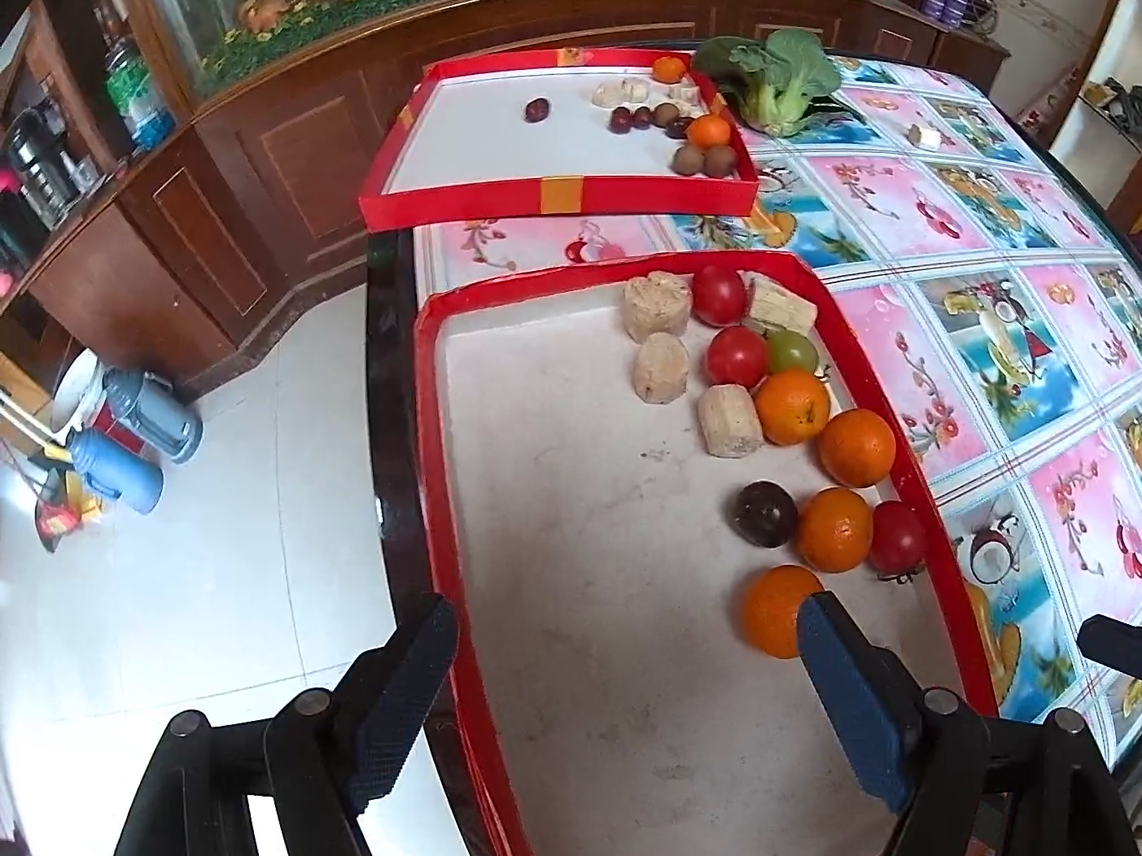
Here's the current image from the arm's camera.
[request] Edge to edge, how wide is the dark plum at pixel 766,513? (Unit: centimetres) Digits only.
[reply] 2.9
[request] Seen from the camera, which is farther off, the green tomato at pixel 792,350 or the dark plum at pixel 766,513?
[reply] green tomato
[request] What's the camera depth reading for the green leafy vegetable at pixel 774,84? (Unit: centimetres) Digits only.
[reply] 30.7
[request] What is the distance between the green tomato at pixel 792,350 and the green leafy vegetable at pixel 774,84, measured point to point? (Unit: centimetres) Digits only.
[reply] 26.6
